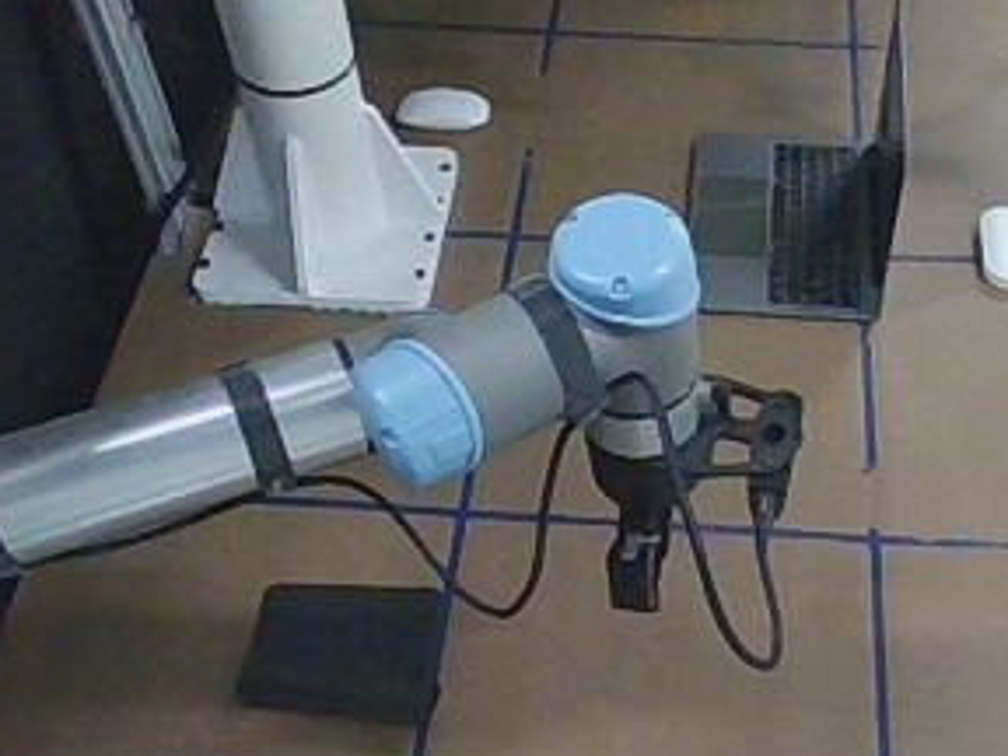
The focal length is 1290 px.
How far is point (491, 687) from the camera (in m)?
1.146
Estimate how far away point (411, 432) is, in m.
0.658
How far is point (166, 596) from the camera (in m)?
1.198
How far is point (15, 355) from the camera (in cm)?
136.6
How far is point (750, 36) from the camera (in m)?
1.707
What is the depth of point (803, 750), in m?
1.110
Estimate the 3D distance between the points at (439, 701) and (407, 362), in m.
0.525
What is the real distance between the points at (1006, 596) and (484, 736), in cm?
49.7
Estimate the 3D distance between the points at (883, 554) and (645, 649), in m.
0.251
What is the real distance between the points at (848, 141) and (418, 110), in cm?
52.9
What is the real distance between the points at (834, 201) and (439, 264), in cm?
46.5
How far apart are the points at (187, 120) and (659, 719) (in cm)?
84.0
